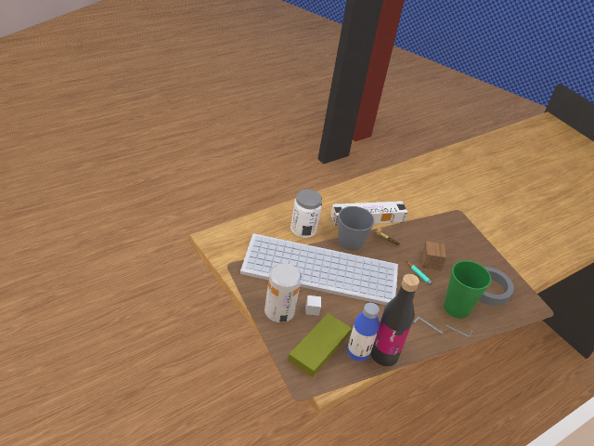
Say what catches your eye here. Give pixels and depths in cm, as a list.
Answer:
- block (433, 255): 154.1 cm
- box (319, 345): 133.0 cm

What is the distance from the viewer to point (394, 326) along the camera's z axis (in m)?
1.257

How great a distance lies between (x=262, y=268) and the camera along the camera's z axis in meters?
1.485

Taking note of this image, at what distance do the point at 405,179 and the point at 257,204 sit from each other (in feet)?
3.630

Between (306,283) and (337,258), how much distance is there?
0.373ft

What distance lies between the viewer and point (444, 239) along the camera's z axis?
1661 millimetres

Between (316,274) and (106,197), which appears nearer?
(316,274)

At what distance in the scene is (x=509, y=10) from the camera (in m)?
3.649

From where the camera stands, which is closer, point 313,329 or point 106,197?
point 313,329

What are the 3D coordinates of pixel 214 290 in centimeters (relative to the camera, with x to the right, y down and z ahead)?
(-30.9, 25.3, 243.2)

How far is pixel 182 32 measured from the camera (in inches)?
154.44

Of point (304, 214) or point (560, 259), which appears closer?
point (304, 214)

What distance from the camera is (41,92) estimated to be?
326.1 centimetres

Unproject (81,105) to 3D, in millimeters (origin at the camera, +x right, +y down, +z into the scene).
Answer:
(-1074, -584, 3220)

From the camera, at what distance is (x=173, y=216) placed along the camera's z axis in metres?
2.703

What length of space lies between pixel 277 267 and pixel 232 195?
60.84 inches

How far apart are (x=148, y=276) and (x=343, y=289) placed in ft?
3.881

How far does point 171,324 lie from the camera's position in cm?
228.8
